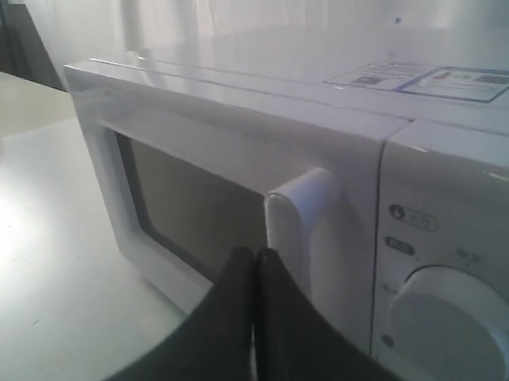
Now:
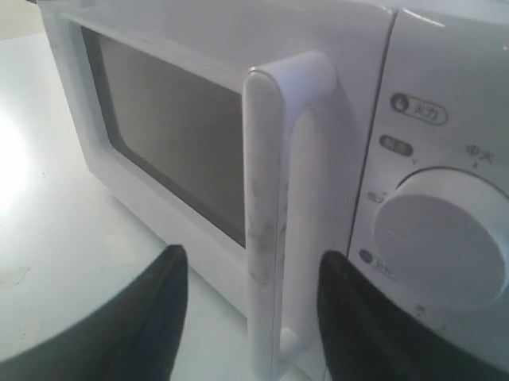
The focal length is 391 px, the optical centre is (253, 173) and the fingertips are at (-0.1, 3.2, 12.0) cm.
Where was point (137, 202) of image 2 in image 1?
[168, 284]
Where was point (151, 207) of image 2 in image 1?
[183, 288]
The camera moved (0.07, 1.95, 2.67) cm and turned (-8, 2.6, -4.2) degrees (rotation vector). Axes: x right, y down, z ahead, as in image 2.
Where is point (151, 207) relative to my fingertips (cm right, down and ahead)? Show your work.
In image 1: (183, 288)
Lens distortion: small
With the camera's turn undone = (183, 288) rotated by (8, -2.6, 4.2) degrees = (161, 226)
Parallax in y = 226 - 207 = 19 px
Pixels from centre = 226 - 173 = 53 px
Depth = (focal length * move down - pixels from centre * move ahead) / parallax = (391 * 1.95 - 53 * 2.67) / 19 = (762.45 - 141.51) / 19 = 620.94 / 19 = 32.7 cm
Right of the camera = (x - centre x) * depth / focal length = (151 - 253) * 32.7 / 391 = -8.5 cm
Down from the camera = (y - centre y) * depth / focal length = (207 - 173) * 32.7 / 391 = 2.8 cm
From the fingertips = (right, down, depth) - fingertips = (-8.5, 2.8, 32.7) - (-0.1, 3.2, 12.0) = (-8.4, -0.4, 20.7) cm
Is that point where the fingertips would close? no
